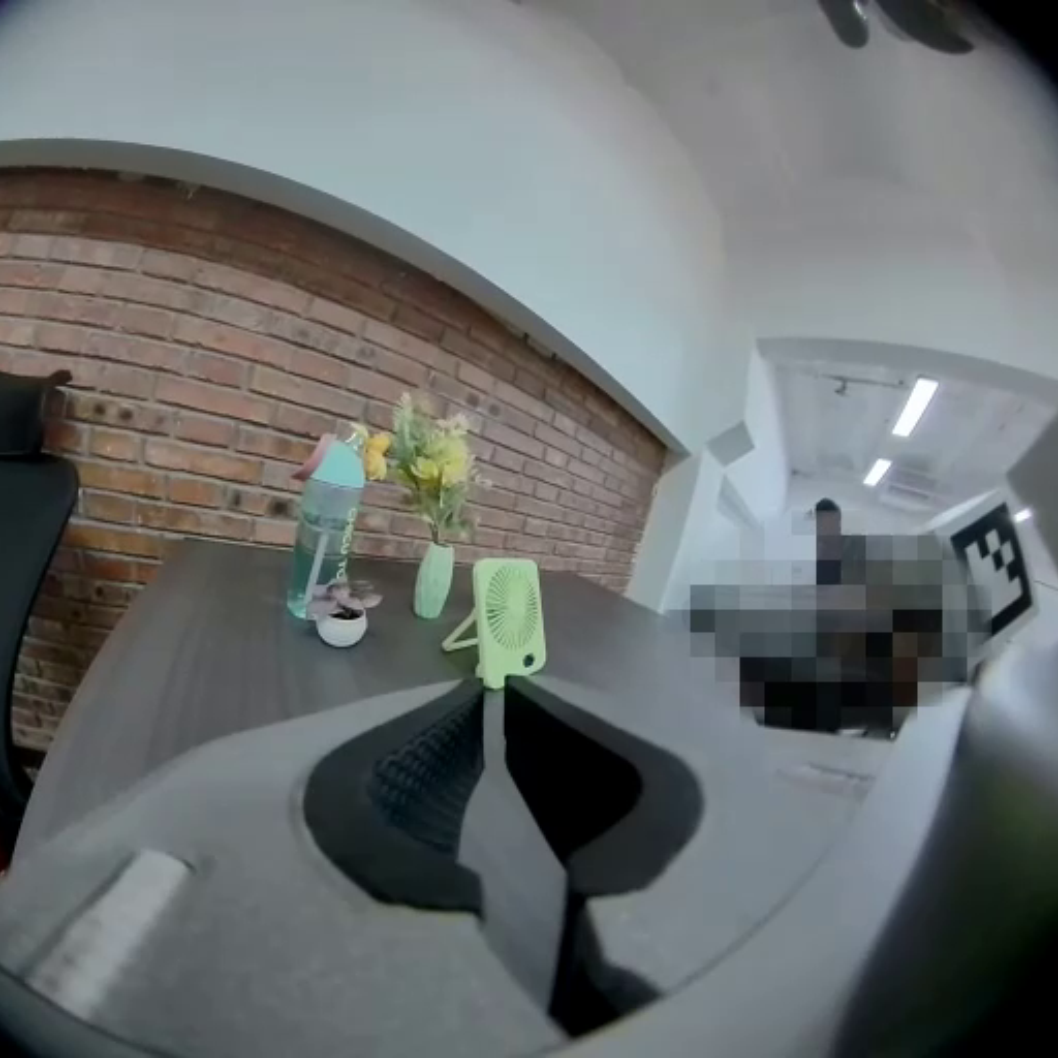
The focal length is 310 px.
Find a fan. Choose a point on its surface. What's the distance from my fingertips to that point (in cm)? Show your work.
Where the fingertips would meet: at (520, 666), depth ≈ 11.0 cm
Fan: at (507, 585), depth ≈ 40.9 cm
Forward = object depth − fingertip depth = 40.9 − 11.0 = 29.9 cm
Right of the fingertips ≈ 0.4 cm
Down from the fingertips ≈ 3.0 cm
Distance = √(forward² + right² + down²) = √(29.9² + 0.4² + 3.0²) = 30.1 cm
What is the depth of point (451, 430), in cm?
44.9
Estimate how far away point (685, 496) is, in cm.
138.2
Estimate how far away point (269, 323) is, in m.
0.47
